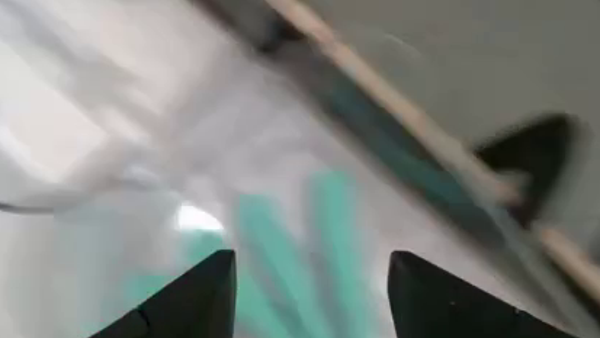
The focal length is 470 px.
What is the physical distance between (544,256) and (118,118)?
26.7 cm

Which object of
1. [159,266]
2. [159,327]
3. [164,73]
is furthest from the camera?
[164,73]

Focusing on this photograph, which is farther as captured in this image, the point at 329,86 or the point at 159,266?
the point at 329,86

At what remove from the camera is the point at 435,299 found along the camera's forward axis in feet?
0.271

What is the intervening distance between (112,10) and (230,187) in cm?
13.1

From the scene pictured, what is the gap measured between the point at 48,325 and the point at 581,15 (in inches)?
61.45

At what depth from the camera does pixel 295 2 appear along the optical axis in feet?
0.973

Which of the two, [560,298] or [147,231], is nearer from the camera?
[147,231]

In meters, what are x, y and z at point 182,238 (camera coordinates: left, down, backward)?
(0.066, 0.039, -0.258)

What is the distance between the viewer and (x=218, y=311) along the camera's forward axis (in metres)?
0.082

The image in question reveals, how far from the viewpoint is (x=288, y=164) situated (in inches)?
11.07

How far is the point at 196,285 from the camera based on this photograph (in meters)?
0.082

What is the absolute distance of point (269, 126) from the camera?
0.939ft

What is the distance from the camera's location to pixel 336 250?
272mm

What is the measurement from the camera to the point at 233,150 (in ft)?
0.912

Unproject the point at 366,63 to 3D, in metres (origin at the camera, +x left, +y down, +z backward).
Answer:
(-0.041, -0.066, -0.302)

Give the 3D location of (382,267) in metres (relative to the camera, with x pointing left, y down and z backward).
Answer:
(-0.048, 0.058, -0.277)

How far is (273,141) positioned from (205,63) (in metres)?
0.064

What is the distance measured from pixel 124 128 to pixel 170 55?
0.054 meters

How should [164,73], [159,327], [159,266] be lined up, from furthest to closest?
[164,73] → [159,266] → [159,327]

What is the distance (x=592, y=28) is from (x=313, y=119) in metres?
1.404

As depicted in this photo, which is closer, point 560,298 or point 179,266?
point 179,266

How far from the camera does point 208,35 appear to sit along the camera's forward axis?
0.962 ft
